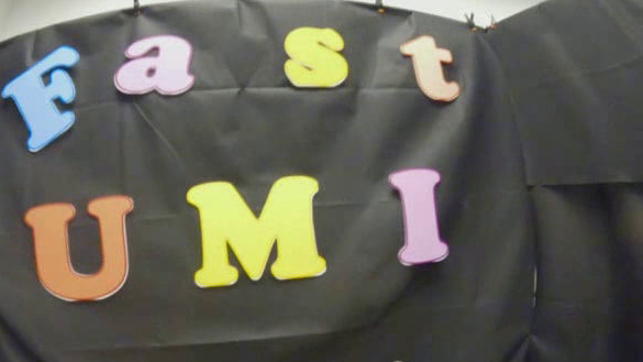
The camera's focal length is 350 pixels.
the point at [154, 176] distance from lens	0.764 meters
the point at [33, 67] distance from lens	0.728 meters
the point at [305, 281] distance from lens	0.796 meters
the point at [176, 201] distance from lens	0.764 meters
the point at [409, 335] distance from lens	0.832 meters
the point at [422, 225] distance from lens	0.898 meters
